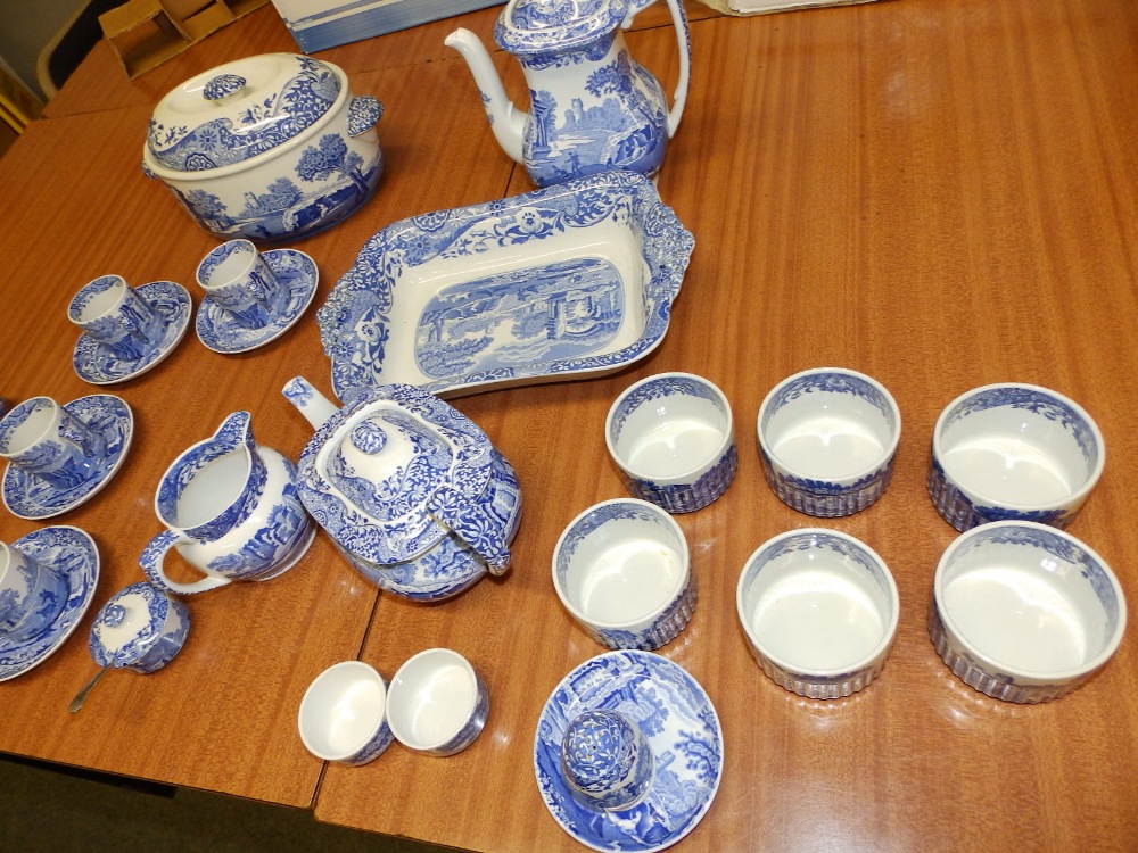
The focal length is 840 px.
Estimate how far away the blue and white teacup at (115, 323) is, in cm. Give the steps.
Edges: (83, 286), (151, 349)
True size ≈ 13.3 cm
Apparent size = √((151 - 83)² + (349 - 286)²) = 93 px
Depth = focal length × true size / apparent size = 840 × 13.3 / 93 = 120.1 cm
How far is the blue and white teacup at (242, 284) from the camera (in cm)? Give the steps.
Edges: (213, 249), (270, 322)
True size ≈ 13.0 cm
Apparent size = √((270 - 213)² + (322 - 249)²) = 93 px
Depth = focal length × true size / apparent size = 840 × 13.0 / 93 = 117.4 cm
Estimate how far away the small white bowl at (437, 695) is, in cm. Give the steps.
Edges: (437, 648), (437, 756)
True size ≈ 10.5 cm
Apparent size = 756 - 648 = 108 px
Depth = focal length × true size / apparent size = 840 × 10.5 / 108 = 81.7 cm
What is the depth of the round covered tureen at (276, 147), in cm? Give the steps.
Edges: (143, 147), (381, 147)
True size ≈ 34.5 cm
Apparent size = 381 - 143 = 238 px
Depth = focal length × true size / apparent size = 840 × 34.5 / 238 = 121.8 cm
